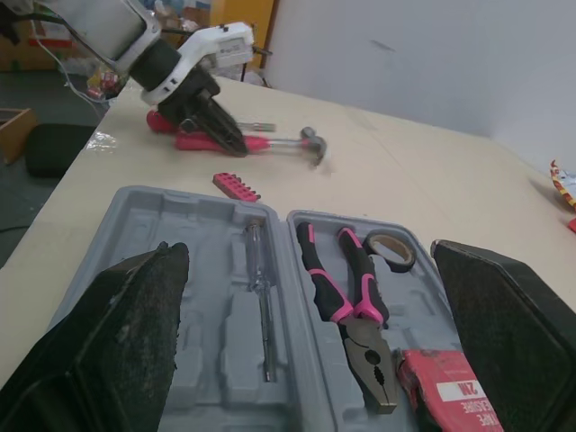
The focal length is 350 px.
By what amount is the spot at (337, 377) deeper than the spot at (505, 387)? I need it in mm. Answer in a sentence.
It's 114 millimeters farther away.
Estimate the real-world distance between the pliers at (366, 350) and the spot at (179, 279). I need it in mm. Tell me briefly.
Best guess: 146 millimeters.
